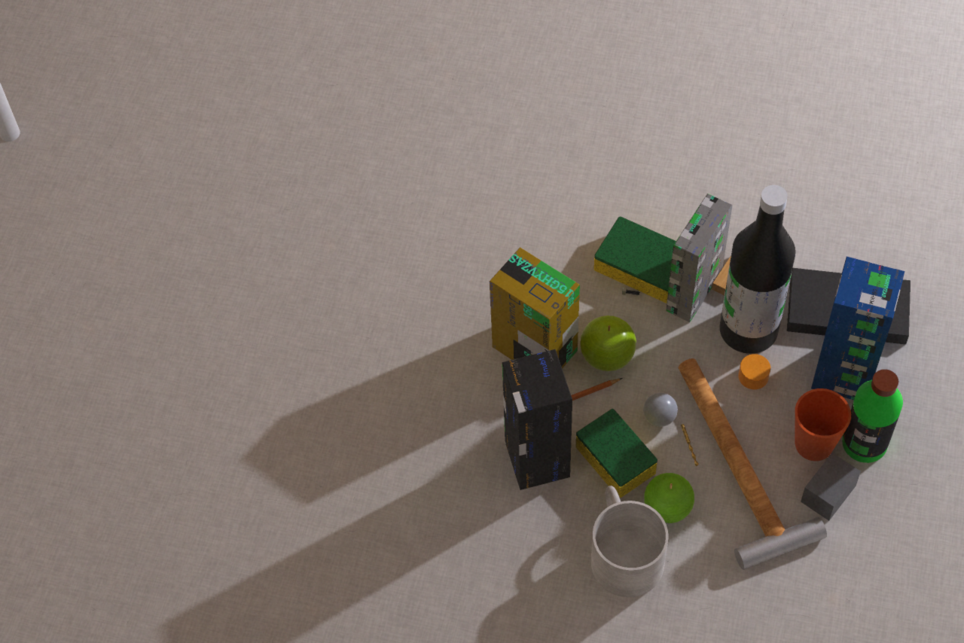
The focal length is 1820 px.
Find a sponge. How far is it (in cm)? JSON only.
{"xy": [616, 452], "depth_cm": 222.6}
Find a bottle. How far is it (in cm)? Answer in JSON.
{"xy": [758, 278], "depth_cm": 218.3}
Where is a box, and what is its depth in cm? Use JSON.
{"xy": [857, 326], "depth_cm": 215.4}
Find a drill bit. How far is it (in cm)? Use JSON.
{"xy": [688, 442], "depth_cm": 227.0}
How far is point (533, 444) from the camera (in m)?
2.150
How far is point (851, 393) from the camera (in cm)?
228.6
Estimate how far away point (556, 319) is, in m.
2.205
